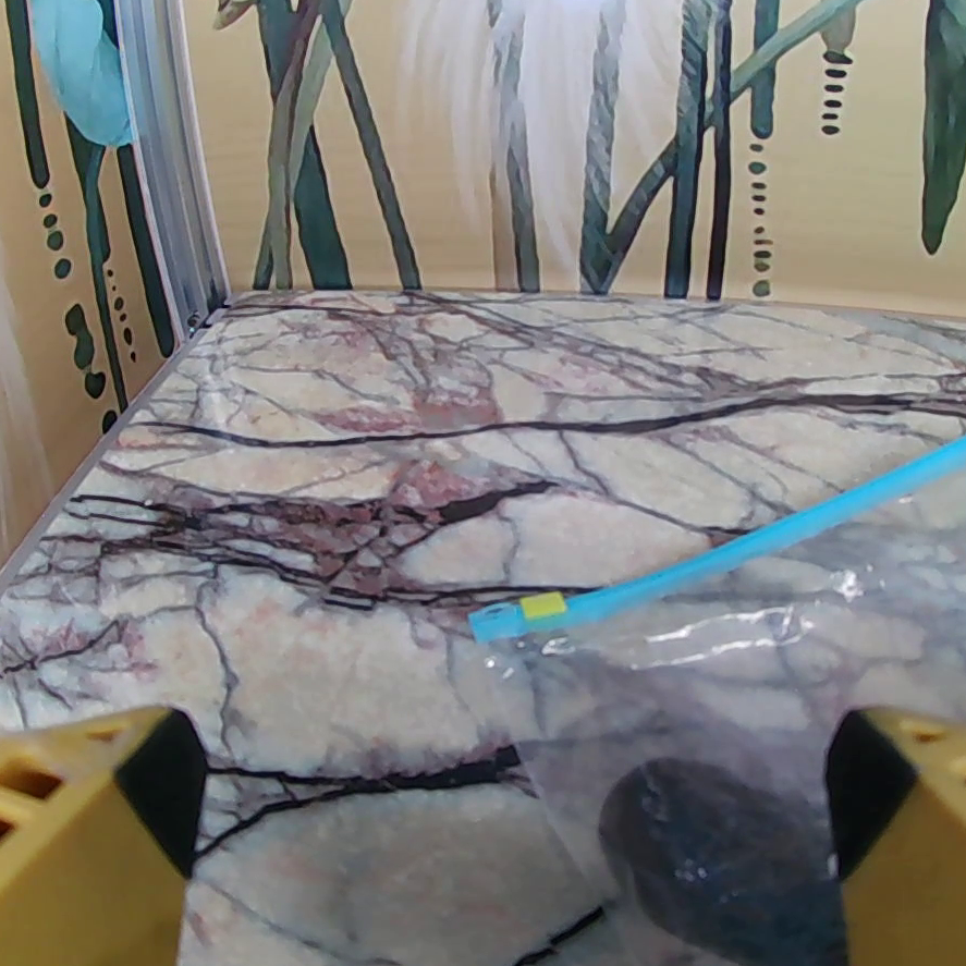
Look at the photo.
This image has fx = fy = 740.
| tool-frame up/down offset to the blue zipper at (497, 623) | down 10 centimeters |
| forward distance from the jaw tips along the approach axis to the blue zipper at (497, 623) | 12 centimeters |
